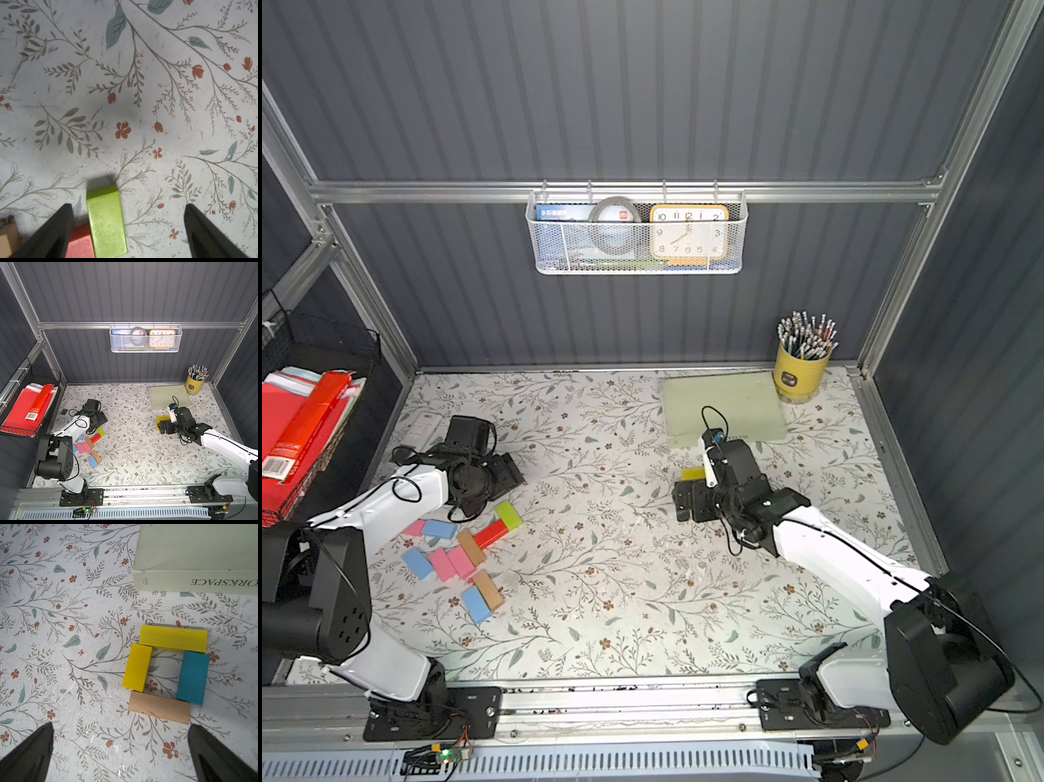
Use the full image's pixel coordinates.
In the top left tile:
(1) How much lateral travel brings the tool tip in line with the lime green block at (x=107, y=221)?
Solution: Looks like 1.9 cm to the left.
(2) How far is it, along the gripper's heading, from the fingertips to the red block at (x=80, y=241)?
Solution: 0.9 cm or so.
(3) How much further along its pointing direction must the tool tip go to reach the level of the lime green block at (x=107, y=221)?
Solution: Around 2.0 cm forward.
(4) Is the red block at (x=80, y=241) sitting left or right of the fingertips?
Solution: It's left for the red block at (x=80, y=241).
